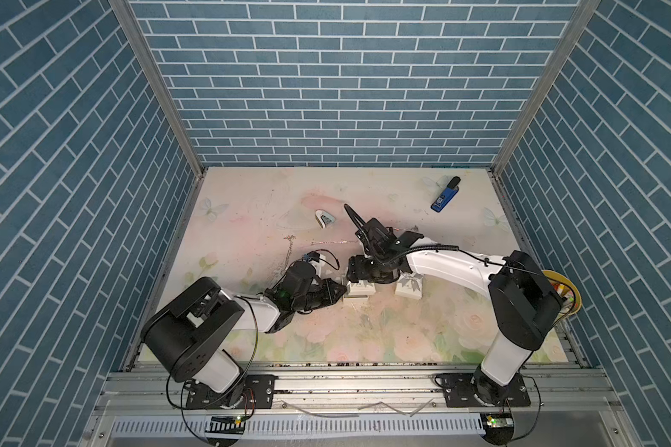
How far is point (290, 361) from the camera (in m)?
0.817
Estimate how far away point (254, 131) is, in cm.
113.9
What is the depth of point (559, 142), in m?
0.932
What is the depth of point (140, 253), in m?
0.903
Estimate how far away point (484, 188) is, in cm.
119.5
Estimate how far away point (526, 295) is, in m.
0.513
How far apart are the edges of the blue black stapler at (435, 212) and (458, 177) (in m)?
0.158
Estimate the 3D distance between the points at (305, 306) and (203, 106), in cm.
74.3
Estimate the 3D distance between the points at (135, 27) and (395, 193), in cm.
93.6
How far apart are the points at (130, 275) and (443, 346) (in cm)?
86.8
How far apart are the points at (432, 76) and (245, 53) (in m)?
0.569
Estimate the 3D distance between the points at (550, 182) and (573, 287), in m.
0.345
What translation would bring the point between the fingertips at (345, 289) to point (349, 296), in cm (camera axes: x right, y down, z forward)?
1.1, 1.3, -1.6
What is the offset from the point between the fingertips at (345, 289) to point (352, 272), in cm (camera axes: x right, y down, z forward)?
1.6, -7.0, -8.1
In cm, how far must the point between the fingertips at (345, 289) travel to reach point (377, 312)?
11.1
